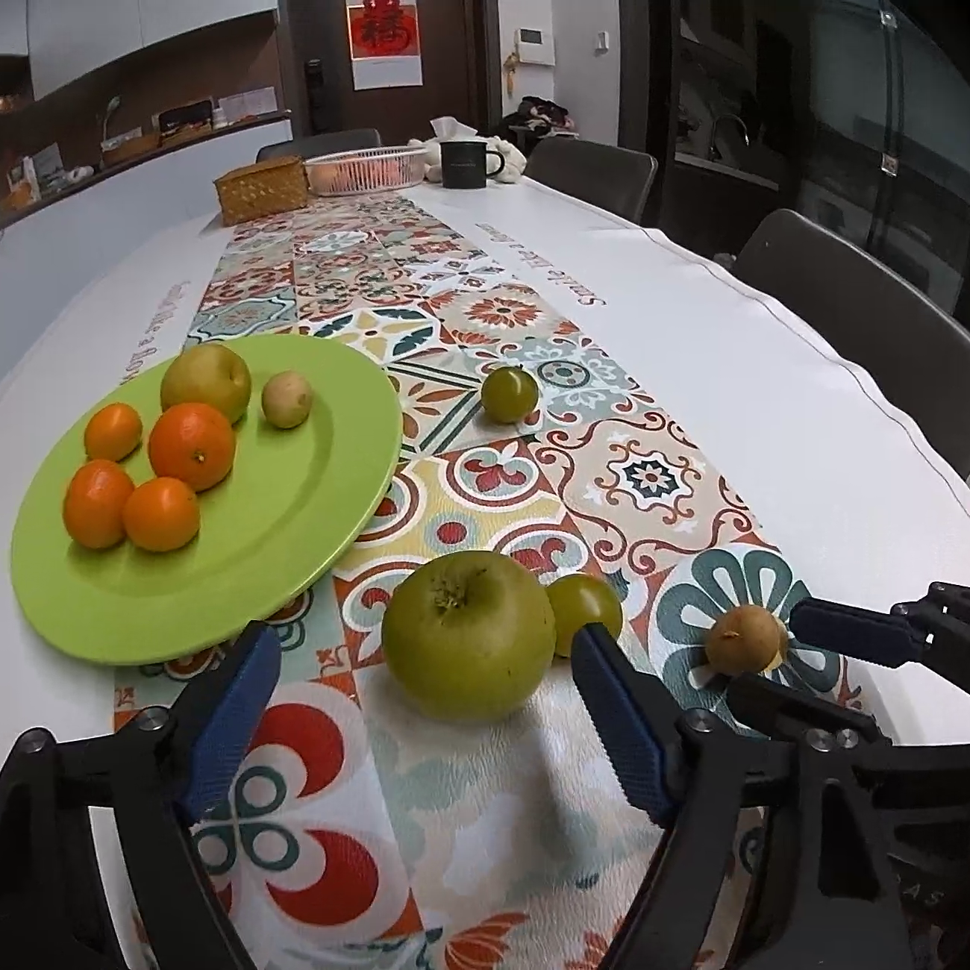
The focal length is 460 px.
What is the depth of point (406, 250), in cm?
43.1
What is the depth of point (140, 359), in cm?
32.1
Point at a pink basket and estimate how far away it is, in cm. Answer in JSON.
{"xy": [367, 169], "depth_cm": 66.4}
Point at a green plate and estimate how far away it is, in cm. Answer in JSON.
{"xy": [281, 538], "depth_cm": 17.0}
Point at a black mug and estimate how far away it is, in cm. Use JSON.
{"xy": [464, 163], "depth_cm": 65.4}
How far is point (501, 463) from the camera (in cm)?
20.8
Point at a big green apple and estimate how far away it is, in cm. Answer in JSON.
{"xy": [468, 635], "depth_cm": 10.9}
